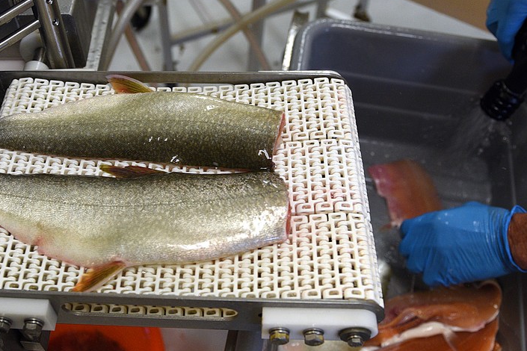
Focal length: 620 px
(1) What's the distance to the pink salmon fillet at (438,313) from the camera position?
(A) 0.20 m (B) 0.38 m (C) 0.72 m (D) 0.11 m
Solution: C
